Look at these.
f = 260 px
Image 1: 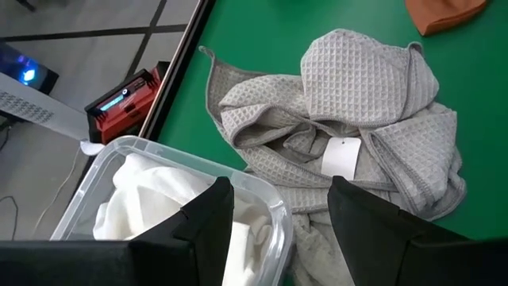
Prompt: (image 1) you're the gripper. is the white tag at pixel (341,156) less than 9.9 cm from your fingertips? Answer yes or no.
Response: no

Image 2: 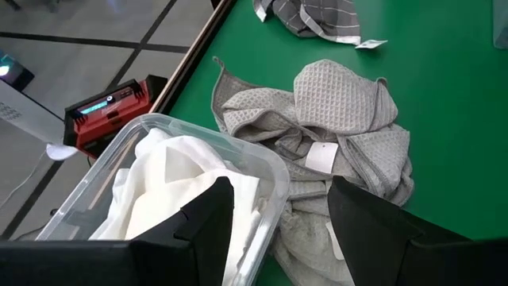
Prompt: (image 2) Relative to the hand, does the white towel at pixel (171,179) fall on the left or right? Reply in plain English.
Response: Measured against the claw, the white towel at pixel (171,179) lies left.

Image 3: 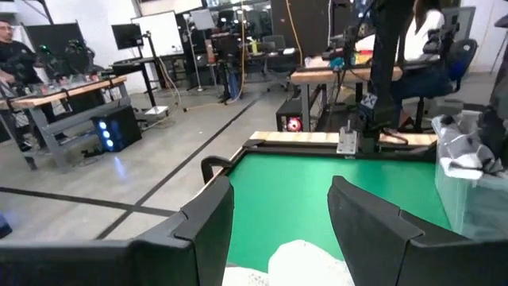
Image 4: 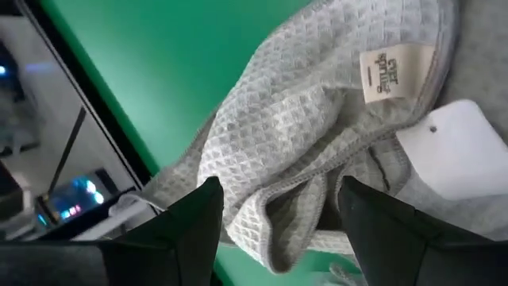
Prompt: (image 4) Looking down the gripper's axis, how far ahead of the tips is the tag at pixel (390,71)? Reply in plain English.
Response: The approach-axis offset between the TCP and the tag at pixel (390,71) is 2.2 cm.

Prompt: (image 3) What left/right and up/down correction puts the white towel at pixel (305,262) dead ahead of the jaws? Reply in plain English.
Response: Centering the claw on the white towel at pixel (305,262) means moving it 5.7 cm to the right and 21.5 cm down.

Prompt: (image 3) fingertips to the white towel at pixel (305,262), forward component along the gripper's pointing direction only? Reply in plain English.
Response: In the gripper's forward direction, the gap from the tips to the white towel at pixel (305,262) measures 17.8 cm.

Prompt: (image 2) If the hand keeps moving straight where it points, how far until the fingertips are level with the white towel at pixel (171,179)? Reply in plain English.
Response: Projected onto the approach axis, the distance from the fingertips to the white towel at pixel (171,179) comes to 11.2 cm.

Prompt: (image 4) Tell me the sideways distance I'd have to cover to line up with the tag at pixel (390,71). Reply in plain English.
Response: Measured left/right from the fingertips, the tag at pixel (390,71) sits 5.0 cm to the right.

